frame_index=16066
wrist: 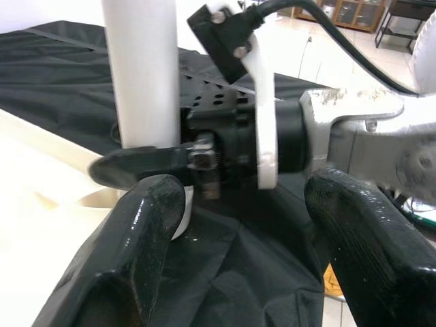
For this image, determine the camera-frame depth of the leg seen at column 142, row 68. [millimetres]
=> 144
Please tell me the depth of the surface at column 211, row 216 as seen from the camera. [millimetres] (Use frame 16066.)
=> 219
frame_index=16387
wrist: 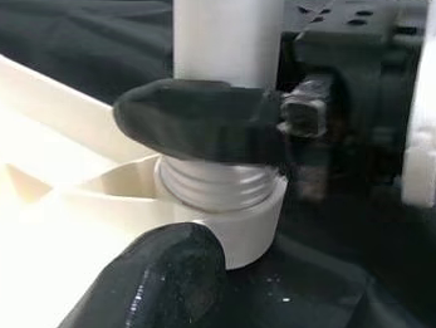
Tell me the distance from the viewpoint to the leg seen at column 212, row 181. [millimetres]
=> 178
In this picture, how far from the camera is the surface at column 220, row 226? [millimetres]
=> 188
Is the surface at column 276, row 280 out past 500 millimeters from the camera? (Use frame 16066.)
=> no
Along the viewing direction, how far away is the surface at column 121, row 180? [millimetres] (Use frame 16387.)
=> 206
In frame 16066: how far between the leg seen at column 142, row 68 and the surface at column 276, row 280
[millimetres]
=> 154
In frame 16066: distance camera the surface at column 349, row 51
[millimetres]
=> 152
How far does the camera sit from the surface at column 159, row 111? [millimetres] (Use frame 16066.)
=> 157
